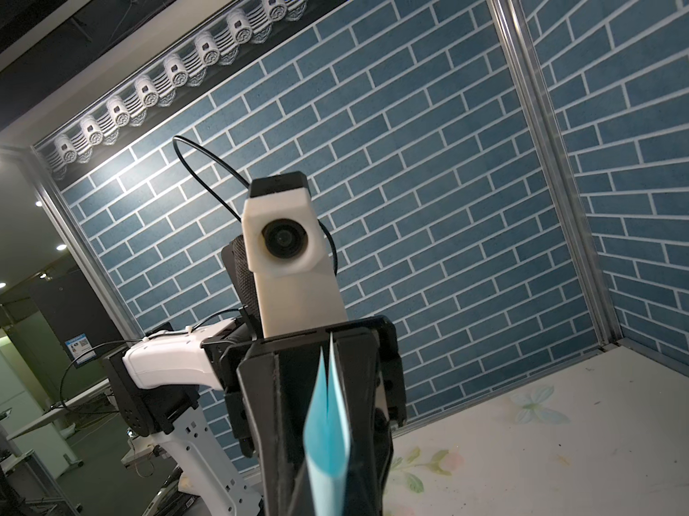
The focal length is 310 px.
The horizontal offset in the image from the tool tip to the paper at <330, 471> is 0.2 cm right.
